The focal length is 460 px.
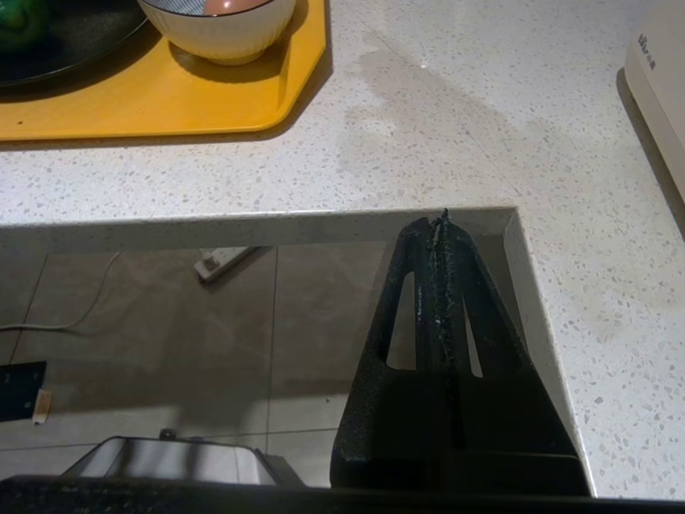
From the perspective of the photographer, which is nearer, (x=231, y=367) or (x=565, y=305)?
(x=565, y=305)

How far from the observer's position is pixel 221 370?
1254 mm

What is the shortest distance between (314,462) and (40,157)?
0.975 m

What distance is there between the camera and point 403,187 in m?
0.303

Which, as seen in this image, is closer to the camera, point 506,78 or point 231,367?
point 506,78

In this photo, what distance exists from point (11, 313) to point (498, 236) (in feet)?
4.901

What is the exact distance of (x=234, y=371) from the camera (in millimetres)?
1249

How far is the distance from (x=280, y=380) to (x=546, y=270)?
1048 millimetres

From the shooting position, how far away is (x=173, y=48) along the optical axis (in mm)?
384

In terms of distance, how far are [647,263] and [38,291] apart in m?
1.564

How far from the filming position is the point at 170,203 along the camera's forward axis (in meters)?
0.309

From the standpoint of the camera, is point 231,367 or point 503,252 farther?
point 231,367

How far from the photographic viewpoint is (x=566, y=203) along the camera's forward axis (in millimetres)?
294

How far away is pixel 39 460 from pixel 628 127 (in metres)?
1.400

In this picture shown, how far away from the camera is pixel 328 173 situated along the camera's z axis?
0.310 metres

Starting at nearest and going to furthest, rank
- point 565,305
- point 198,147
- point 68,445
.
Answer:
point 565,305, point 198,147, point 68,445

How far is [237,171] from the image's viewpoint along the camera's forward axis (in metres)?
0.318

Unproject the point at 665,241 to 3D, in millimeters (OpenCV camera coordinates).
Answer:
(211, -10, 278)

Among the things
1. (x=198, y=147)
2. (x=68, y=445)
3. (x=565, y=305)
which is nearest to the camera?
(x=565, y=305)

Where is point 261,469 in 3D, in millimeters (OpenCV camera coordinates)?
(-144, 382, 833)

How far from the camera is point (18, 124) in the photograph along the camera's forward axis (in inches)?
13.54

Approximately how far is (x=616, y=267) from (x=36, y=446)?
1.376 m

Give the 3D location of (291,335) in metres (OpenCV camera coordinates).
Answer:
(-0.140, 0.220, 1.292)
